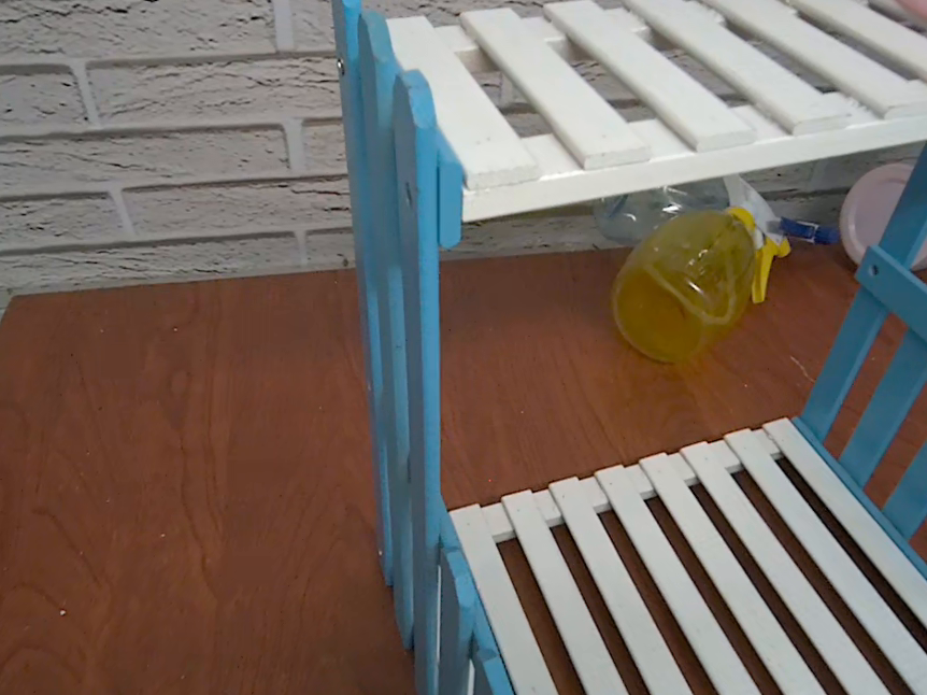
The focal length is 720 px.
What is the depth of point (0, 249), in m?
0.605
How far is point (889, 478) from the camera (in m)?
0.483
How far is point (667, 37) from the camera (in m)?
0.244
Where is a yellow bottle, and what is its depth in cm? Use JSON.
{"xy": [690, 278], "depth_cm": 52.2}
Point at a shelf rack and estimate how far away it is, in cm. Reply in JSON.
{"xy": [870, 71], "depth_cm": 21.8}
